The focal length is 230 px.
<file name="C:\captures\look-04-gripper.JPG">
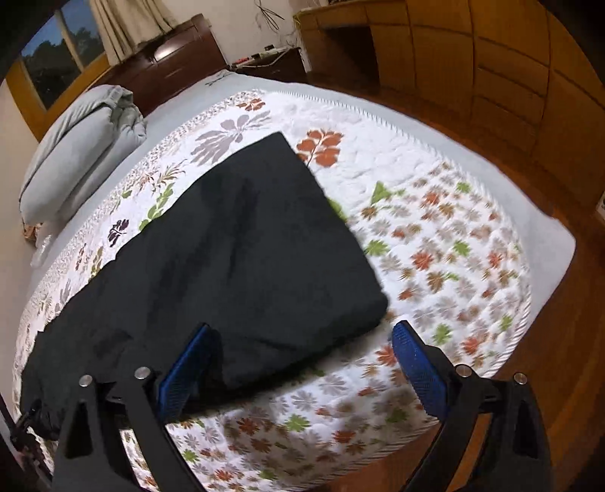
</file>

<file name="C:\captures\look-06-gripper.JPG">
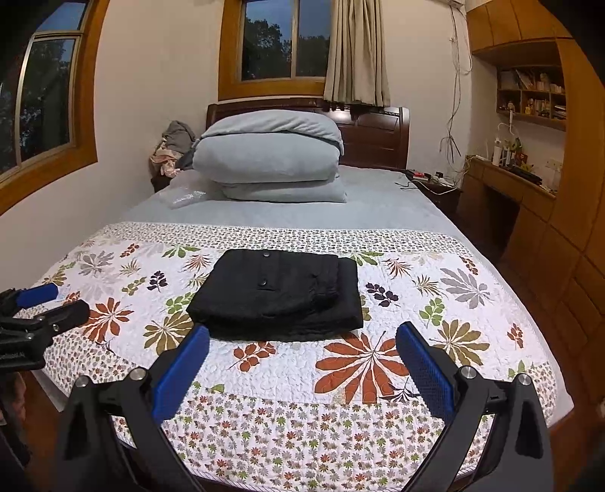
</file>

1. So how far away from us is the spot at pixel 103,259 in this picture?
~0.618 metres
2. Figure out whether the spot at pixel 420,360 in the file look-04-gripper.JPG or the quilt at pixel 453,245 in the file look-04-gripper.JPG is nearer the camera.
the spot at pixel 420,360 in the file look-04-gripper.JPG
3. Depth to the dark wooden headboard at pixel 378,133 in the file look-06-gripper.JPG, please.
~1.719 metres
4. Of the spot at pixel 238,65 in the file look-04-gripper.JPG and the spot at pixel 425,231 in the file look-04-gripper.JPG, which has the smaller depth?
the spot at pixel 425,231 in the file look-04-gripper.JPG
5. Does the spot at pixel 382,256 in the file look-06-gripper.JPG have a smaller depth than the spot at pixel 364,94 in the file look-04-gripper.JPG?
yep
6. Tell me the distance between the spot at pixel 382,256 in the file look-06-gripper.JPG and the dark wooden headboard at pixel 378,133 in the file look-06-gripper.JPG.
~1.554 metres
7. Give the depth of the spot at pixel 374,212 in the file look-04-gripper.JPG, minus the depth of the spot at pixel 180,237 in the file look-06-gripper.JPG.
-0.633 metres
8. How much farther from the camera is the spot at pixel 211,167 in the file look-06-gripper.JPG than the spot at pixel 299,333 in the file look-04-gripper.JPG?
0.874 metres
